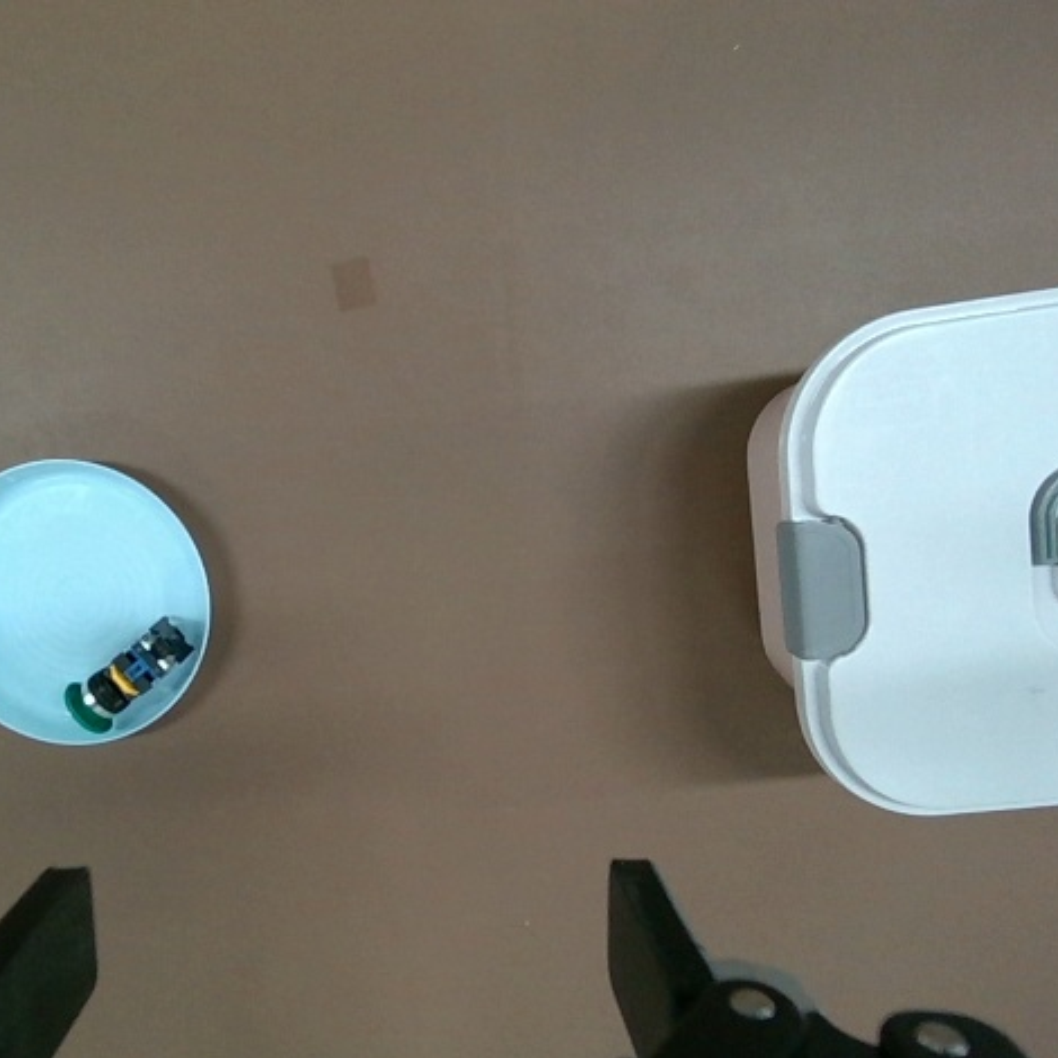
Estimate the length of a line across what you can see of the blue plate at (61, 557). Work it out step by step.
True size ≈ 18.5 cm
Edge pixels: (68, 460), (68, 743)
Size in the image = 743 - 460 = 283 px
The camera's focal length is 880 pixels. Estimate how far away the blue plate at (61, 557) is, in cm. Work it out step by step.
Distance = focal length × true size / size in the image = 880 × 18.5 / 283 = 57.5 cm
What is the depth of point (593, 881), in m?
0.581
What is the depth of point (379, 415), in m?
0.549
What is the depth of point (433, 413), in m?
0.547
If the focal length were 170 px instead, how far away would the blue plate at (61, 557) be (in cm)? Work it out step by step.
Distance = focal length × true size / size in the image = 170 × 18.5 / 283 = 11.1 cm
